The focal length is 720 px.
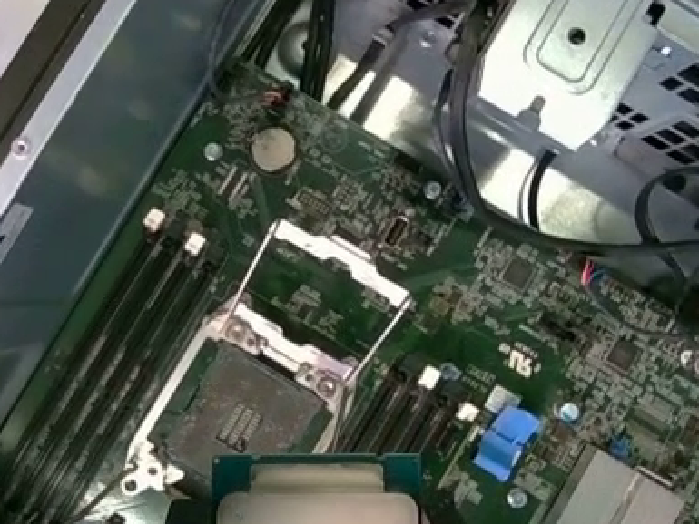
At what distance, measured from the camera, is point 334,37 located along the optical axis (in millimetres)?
349

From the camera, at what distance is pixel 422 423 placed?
1.048 feet

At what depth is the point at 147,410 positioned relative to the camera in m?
0.313

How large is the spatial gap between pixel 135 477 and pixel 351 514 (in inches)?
7.43

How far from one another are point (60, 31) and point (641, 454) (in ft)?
0.965

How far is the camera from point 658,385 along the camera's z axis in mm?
336

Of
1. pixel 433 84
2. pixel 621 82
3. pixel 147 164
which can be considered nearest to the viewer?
pixel 621 82

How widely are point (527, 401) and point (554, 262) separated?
63 millimetres

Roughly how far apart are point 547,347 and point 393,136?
11.9 cm

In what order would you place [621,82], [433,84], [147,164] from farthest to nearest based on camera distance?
[433,84] → [147,164] → [621,82]

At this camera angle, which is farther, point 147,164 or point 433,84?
point 433,84

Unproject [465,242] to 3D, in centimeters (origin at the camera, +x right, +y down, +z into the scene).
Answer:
(5.1, -0.9, 33.1)

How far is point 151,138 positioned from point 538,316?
0.611 feet

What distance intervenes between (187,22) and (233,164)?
0.283 ft

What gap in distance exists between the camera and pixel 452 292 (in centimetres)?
32.9

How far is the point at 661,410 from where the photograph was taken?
0.335 m

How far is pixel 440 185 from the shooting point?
1.087ft

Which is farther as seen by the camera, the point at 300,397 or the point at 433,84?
the point at 433,84

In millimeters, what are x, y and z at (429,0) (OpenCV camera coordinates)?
(35, -117, 324)

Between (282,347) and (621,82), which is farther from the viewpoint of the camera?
(282,347)

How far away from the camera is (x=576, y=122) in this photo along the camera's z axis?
25.4 cm

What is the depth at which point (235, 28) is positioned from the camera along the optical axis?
12.42 inches

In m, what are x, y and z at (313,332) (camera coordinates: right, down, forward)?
(-0.017, 0.031, 0.322)
